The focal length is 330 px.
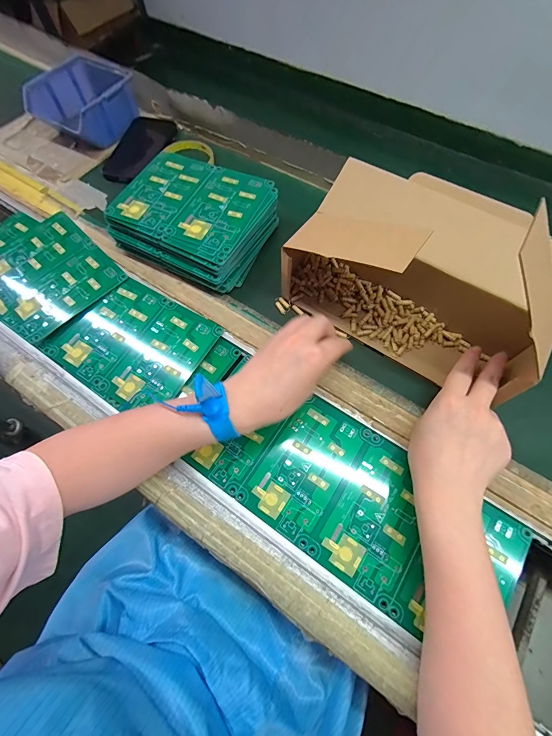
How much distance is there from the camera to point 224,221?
1.295 feet

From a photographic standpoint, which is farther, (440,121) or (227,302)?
(440,121)

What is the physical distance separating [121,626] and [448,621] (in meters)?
0.335

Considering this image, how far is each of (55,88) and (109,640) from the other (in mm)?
772

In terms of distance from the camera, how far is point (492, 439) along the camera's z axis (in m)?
0.284

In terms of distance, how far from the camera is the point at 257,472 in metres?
0.344

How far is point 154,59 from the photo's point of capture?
2.046 m

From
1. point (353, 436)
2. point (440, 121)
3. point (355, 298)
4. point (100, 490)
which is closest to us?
point (100, 490)

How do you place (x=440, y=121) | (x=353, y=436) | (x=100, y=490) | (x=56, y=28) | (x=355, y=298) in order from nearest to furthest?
1. (x=100, y=490)
2. (x=353, y=436)
3. (x=355, y=298)
4. (x=440, y=121)
5. (x=56, y=28)

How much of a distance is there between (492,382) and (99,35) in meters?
2.584

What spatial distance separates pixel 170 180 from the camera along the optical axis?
42.4 cm

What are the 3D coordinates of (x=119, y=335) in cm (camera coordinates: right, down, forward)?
(-19.0, -3.9, 40.7)

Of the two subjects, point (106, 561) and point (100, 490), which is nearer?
point (100, 490)

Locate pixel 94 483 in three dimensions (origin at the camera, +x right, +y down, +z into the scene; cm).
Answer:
(-15.7, 10.0, 28.8)

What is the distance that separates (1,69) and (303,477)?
1.064 metres

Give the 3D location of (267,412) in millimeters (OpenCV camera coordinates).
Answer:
(-7, 39, 294)

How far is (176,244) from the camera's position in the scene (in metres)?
0.384

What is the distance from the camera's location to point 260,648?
404mm

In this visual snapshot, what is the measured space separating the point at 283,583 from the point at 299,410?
16.2cm

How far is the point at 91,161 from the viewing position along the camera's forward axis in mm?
528

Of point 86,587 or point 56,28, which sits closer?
point 86,587

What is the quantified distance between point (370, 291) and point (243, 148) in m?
0.330

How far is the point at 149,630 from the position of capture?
0.364m
